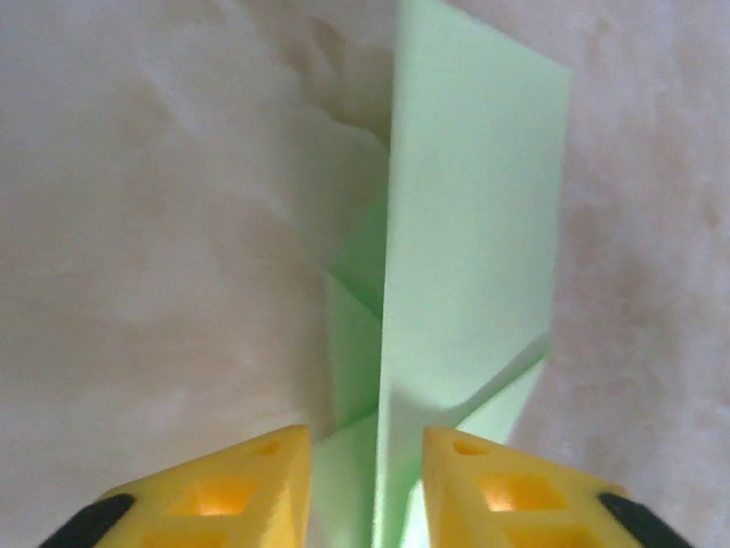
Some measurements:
[INFO] the spot at pixel (292, 160) depth from viewpoint: 11.1 cm
[INFO] the spot at pixel (568, 158) observed depth: 16.7 cm
[INFO] the spot at pixel (568, 158) → the spot at pixel (54, 496) length: 18.3 cm
[INFO] the spot at pixel (122, 95) depth value: 9.0 cm
[INFO] the spot at pixel (587, 411) depth: 19.1 cm
[INFO] measured distance the spot at pixel (587, 411) to the spot at pixel (627, 26): 15.9 cm
